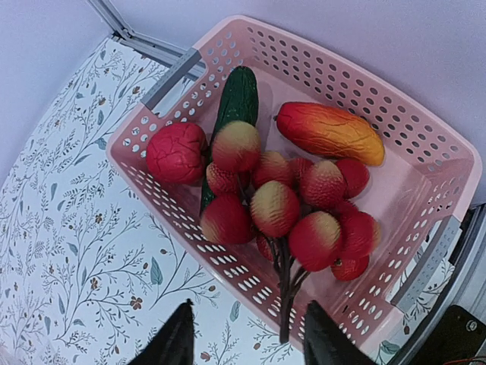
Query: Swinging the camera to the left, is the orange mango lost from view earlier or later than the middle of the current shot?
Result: earlier
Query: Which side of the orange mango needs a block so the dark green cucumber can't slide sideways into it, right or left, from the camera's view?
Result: left
